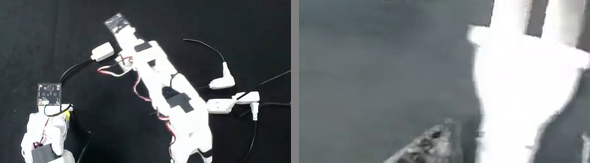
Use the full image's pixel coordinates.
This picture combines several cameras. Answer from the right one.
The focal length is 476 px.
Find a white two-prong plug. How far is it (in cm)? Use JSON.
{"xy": [524, 82], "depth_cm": 12.7}
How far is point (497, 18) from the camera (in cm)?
13.0
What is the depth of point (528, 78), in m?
0.127
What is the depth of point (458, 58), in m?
0.130
